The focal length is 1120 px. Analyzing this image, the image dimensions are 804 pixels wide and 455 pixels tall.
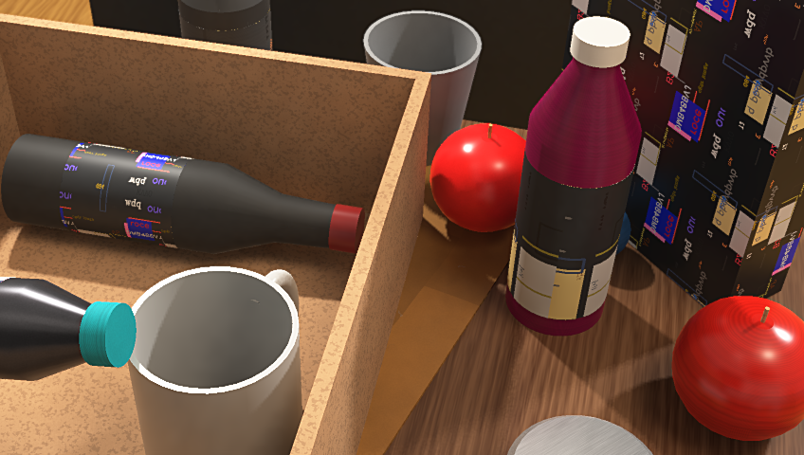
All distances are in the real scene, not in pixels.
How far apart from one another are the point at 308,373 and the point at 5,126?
0.288 m

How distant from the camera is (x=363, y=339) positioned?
23.21 inches

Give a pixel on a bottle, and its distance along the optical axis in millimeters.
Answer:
(59, 330), 511 millimeters

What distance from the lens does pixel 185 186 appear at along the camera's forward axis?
709 millimetres

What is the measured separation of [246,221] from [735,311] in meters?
0.302

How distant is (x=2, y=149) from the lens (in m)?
0.775

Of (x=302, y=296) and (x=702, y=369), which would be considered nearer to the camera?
(x=702, y=369)

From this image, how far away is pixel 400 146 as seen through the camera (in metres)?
0.648

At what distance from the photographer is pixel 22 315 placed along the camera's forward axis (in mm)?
511

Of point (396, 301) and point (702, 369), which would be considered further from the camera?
point (396, 301)

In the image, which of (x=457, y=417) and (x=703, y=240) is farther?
(x=703, y=240)

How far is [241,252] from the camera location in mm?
748

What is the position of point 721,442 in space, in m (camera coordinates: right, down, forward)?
(0.185, 0.124, 0.650)

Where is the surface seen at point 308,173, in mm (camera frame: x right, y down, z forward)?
(-64, -37, 769)

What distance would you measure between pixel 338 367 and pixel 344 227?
0.197 metres

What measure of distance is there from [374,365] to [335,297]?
0.084m

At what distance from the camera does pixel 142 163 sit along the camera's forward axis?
0.719 meters

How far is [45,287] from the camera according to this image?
524 millimetres
